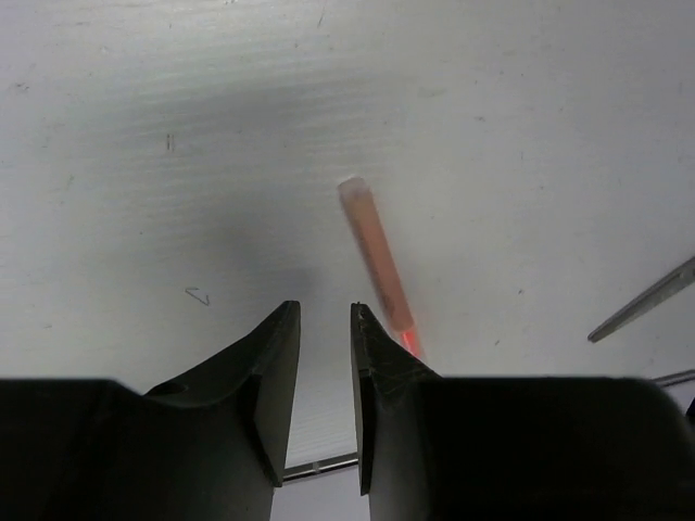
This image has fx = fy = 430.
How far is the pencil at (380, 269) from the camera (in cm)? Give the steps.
True size ≈ 1.3 cm
Endpoints: (369, 273), (395, 265)
Size in pixels = √((395 − 369)² + (273 − 265)²) = 27 px
Depth = focal length × true size / size in pixels = 430 × 1.3 / 27 = 20.7 cm
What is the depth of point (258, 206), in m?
0.18
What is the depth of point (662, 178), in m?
0.21
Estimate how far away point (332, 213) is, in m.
0.18
